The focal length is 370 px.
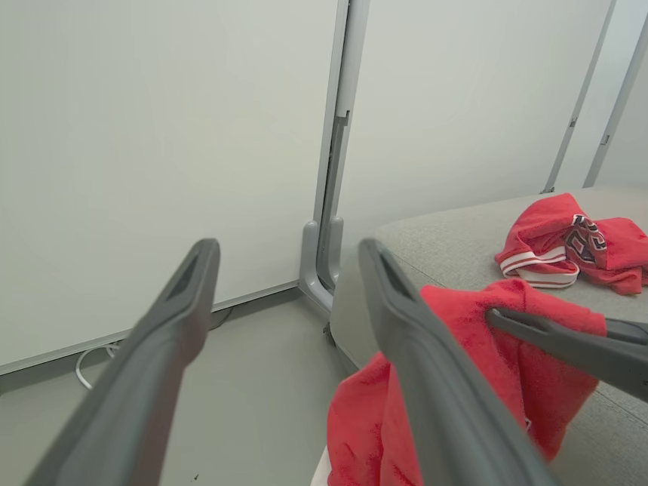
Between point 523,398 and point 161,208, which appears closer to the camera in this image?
point 523,398

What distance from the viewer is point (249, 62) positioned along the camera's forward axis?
62.7 centimetres

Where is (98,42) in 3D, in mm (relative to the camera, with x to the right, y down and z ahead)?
(-325, -289, 488)

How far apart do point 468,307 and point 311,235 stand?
710 mm

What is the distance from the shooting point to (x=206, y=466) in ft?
1.923

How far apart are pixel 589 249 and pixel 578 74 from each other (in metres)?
1.129

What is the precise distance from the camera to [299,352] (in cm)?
83.3

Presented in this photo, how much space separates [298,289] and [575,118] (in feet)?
4.037

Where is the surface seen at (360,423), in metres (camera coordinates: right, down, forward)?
(0.023, 0.117, 0.245)

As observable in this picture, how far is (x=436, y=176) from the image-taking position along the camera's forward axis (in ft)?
3.538

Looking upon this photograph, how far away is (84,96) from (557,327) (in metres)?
0.623

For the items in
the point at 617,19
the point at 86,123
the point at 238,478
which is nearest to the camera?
the point at 86,123

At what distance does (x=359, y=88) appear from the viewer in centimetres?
78.6

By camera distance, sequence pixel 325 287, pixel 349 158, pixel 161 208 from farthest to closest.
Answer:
pixel 325 287
pixel 349 158
pixel 161 208

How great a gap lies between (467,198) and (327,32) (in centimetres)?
75.0

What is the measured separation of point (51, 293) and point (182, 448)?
34.5 centimetres

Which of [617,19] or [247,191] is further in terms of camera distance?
[617,19]

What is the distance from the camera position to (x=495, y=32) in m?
0.942

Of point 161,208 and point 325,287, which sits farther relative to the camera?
point 325,287

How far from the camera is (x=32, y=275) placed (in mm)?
571

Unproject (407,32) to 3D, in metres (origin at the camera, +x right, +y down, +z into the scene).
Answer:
(0.184, -0.462, 0.786)

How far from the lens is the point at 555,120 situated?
131.6 centimetres

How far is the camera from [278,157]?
74.9 centimetres
